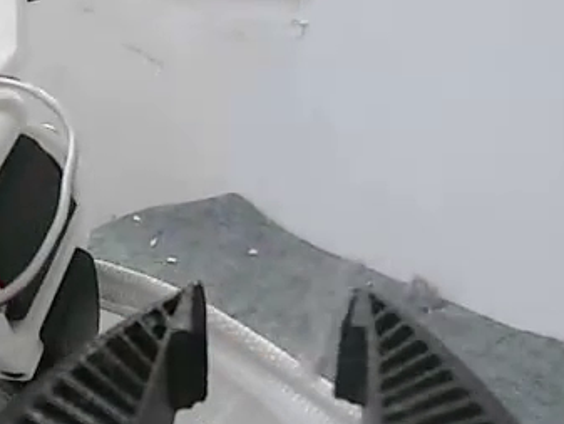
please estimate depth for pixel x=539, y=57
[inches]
17.6 inches

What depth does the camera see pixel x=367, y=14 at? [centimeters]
53.9 centimeters

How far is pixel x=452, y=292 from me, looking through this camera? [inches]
20.8 inches

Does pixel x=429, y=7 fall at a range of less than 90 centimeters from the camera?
yep

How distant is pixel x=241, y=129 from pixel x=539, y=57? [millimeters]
298 millimeters

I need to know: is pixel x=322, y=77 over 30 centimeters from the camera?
yep

